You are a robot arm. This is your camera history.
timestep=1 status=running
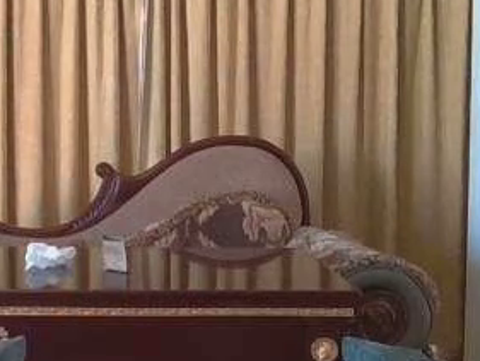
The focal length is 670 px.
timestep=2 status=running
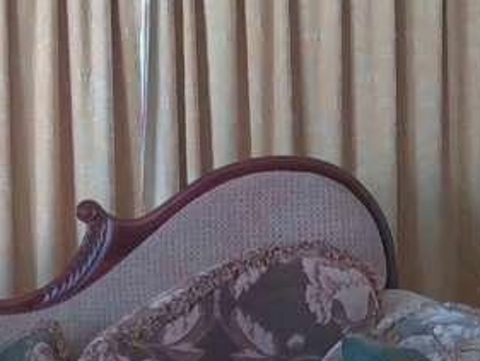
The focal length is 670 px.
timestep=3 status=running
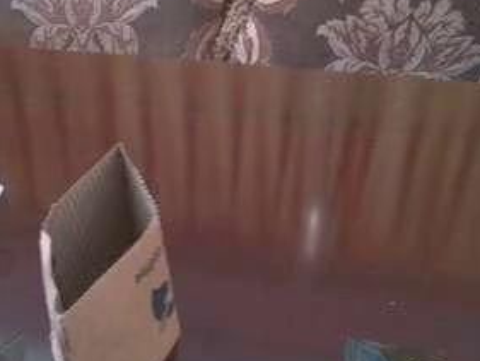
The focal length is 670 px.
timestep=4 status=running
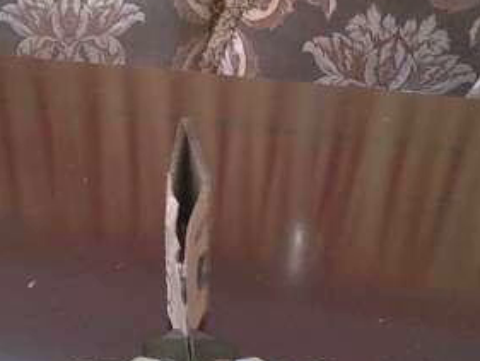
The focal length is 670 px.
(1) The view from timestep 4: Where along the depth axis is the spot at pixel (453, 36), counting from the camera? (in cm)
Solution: 127 cm
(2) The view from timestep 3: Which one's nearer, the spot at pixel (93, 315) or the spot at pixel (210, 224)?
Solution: The spot at pixel (93, 315)
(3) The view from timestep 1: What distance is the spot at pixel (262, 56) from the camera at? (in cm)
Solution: 327 cm
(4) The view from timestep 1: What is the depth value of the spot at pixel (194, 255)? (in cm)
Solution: 137 cm
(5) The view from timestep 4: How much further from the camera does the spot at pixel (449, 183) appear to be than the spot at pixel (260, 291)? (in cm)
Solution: 8 cm
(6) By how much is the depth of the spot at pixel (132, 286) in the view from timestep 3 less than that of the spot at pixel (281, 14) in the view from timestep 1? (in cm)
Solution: 303 cm
